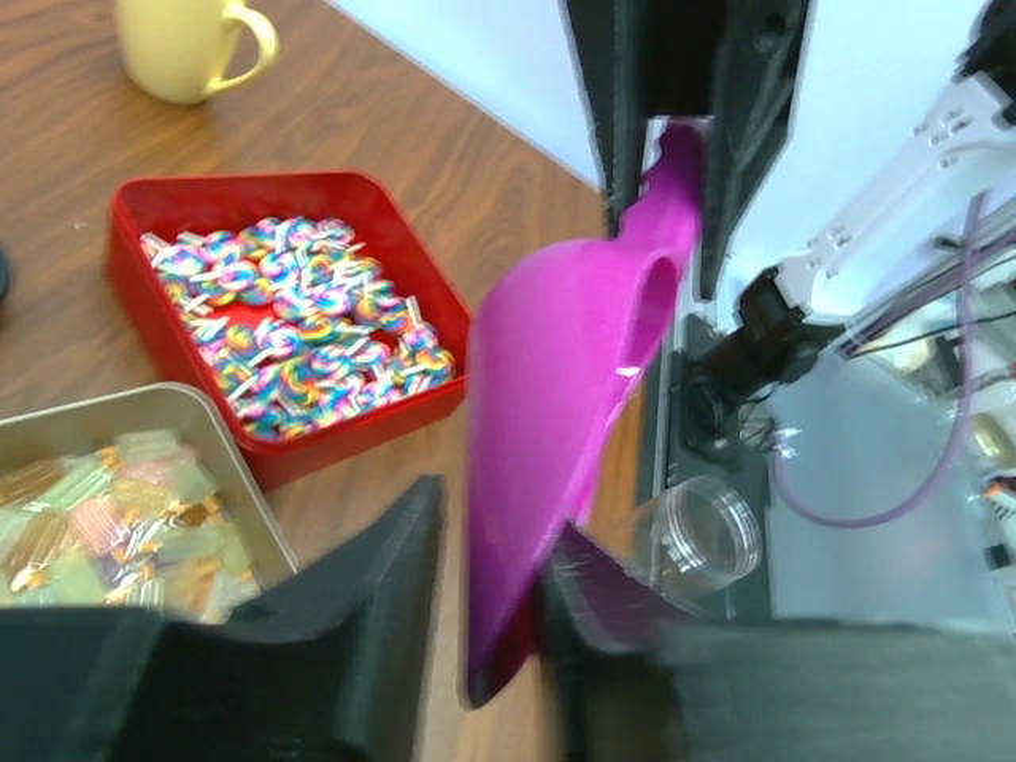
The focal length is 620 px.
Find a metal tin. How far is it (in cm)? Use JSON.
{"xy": [110, 526], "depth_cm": 29.1}
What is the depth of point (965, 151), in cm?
39.9
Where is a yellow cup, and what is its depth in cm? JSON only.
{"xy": [184, 40], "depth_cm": 43.2}
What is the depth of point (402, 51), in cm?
70.9
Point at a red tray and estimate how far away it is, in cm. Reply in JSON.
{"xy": [292, 318], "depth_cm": 41.3}
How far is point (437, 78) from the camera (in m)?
0.716
